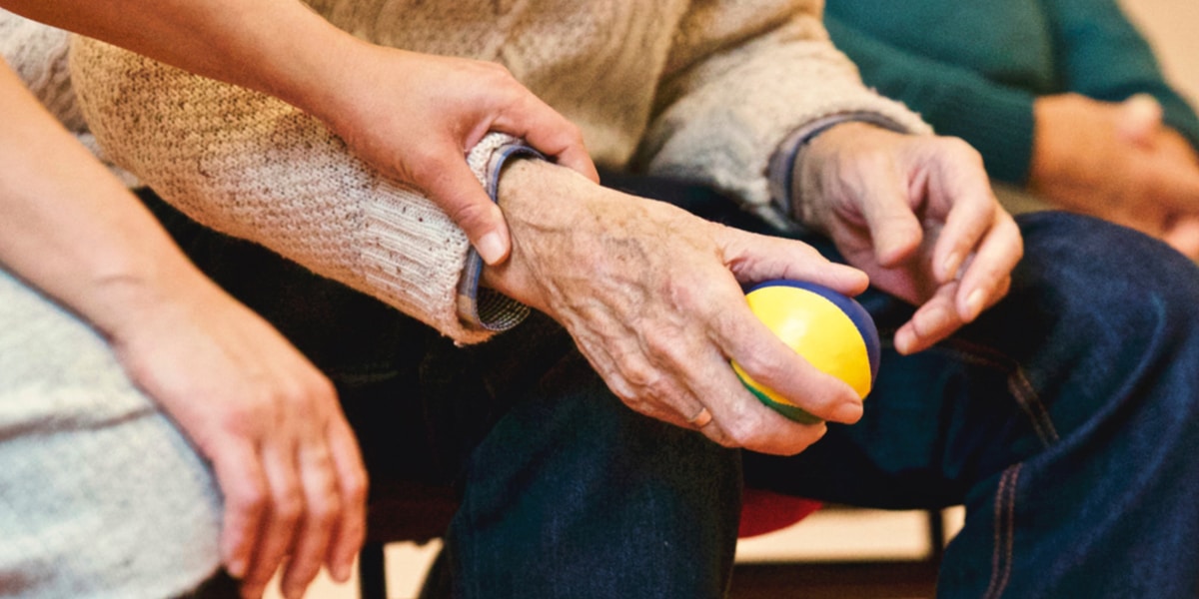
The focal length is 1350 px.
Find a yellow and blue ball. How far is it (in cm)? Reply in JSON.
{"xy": [815, 336], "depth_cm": 56.1}
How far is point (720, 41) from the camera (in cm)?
82.0
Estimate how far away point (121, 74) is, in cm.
64.6
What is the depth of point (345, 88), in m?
0.603
